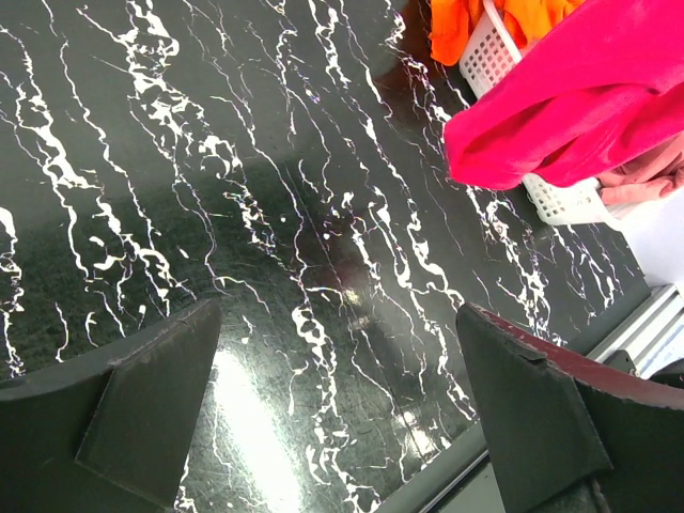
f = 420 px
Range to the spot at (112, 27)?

That's 397 mm.

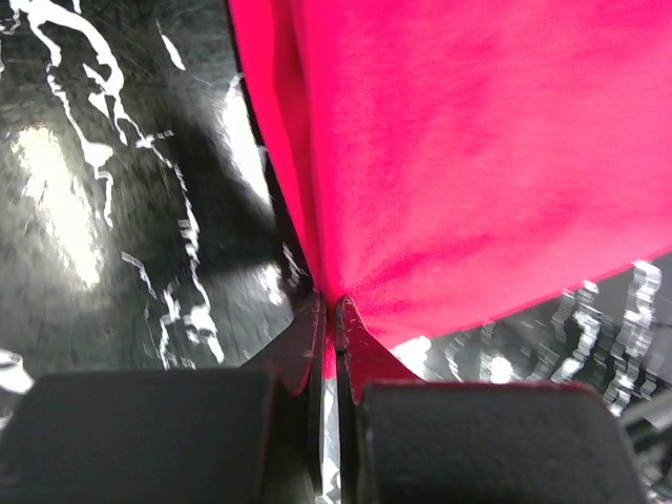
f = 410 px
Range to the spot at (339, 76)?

That's 123 mm.

